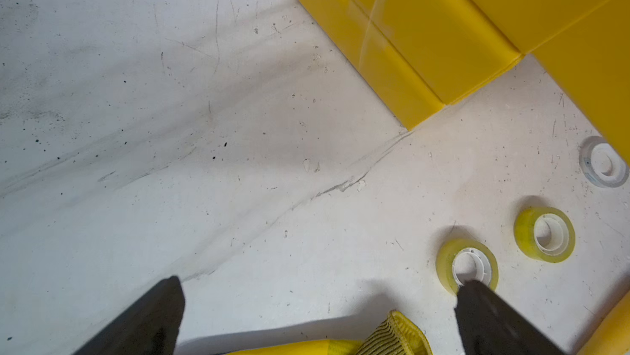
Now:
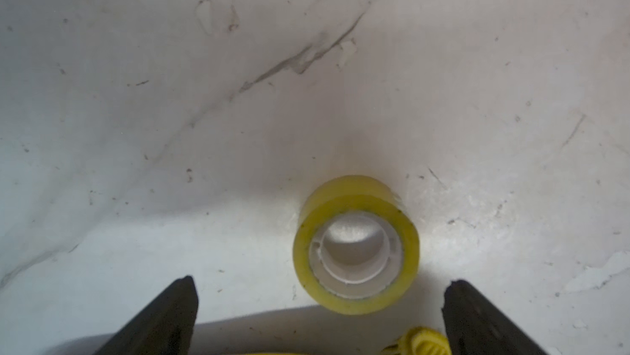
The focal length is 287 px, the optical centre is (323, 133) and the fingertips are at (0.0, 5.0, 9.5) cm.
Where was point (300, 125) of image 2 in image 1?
[340, 214]
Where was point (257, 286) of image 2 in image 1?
[309, 302]
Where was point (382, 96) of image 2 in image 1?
[375, 204]
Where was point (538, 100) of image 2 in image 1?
[436, 212]
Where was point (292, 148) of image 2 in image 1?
[335, 224]
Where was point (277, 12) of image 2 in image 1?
[335, 167]
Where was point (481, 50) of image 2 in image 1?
[413, 190]
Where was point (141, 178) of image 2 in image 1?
[261, 233]
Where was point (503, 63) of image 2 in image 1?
[421, 196]
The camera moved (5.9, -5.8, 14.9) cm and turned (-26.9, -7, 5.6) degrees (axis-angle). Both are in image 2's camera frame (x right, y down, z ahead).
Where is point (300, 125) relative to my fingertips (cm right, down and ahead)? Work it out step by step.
Match in image 1: (340, 214)
Lens distortion: small
Without the rotation = (340, 214) rotated by (26.9, 7, -5.6) degrees = (377, 73)
Shift in x = 377 - 300 = 77 px
Pixels from centre = 377 - 323 = 54 px
Depth = (focal length * move right - pixels from centre * move ahead) / shift = (287 * 5.9 - 54 * 14.9) / 77 = (1693.3 - 804.6) / 77 = 888.7 / 77 = 11.5 cm
Right of the camera = (x - centre x) * depth / focal length = (300 - 323) * 11.5 / 287 = -0.9 cm
Down from the camera = (y - centre y) * depth / focal length = (125 - 133) * 11.5 / 287 = -0.3 cm
From the fingertips = (right, down, depth) - fingertips = (-0.9, -0.3, 11.5) - (0.0, 5.0, 9.5) = (-0.9, -5.3, 2.0) cm
Between the fingers? no
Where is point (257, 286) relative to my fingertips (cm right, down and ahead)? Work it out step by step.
Match in image 1: (309, 302)
Lens distortion: small
Without the rotation = (309, 302) rotated by (26.9, 7, -5.6) degrees = (352, 150)
Shift in y = 150 - 286 = -136 px
Pixels from centre = 150 - 133 = 17 px
Depth = (focal length * move down - pixels from centre * move ahead) / shift = (287 * (-5.8) - 17 * 14.9) / (-136) = (-1664.6 - 253.3) / (-136) = -1917.9 / (-136) = 14.1 cm
Right of the camera ~ -3.2 cm
Down from the camera ~ 7.0 cm
From the fingertips = (right, down, depth) - fingertips = (-3.2, 7.0, 14.1) - (0.0, 5.0, 9.5) = (-3.2, 2.0, 4.6) cm
Between the fingers? no
